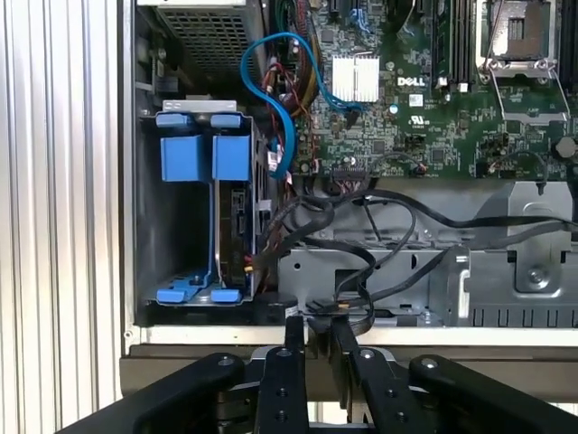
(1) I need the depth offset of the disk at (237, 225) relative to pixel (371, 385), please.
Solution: 5.0 inches
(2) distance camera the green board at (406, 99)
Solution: 13.6 inches
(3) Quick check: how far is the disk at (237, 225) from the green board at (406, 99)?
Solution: 9.0 inches
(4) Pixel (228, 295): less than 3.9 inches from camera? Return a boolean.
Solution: false
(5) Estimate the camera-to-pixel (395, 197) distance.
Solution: 14.0 inches
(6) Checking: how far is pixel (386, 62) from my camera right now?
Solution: 13.5 inches
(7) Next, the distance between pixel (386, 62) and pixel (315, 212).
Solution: 6.3 inches
